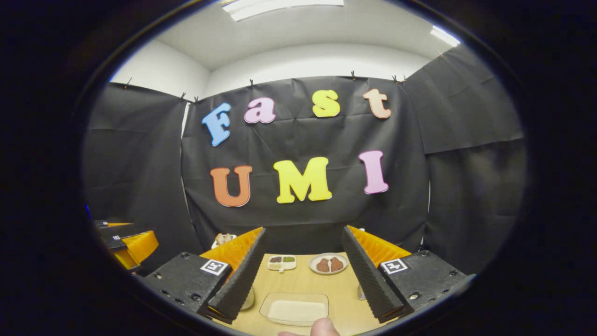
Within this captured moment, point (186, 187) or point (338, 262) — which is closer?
point (338, 262)

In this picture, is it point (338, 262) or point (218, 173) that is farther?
point (218, 173)

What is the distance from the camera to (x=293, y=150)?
0.94 metres

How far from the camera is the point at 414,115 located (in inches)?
33.46

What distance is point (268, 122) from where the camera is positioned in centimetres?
93.9

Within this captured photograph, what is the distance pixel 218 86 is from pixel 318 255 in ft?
7.02

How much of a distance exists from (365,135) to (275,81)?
32.37 inches

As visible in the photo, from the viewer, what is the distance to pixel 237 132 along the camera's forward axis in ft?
3.06

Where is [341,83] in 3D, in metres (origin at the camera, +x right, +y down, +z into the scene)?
(0.321, -0.788, 0.960)

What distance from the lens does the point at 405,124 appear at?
87.2cm

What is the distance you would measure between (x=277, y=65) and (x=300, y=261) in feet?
6.71

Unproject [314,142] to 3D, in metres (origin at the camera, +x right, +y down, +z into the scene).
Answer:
(0.087, -0.207, 0.938)

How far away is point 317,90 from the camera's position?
3.129 feet

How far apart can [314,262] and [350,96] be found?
1.26 metres

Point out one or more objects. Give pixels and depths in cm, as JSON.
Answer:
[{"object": "plate", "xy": [328, 263], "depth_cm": 63.5}, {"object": "divided dish", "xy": [281, 262], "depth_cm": 68.1}]

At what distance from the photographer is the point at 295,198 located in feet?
3.04

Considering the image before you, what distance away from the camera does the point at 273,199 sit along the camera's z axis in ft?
3.01

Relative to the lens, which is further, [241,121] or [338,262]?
[241,121]
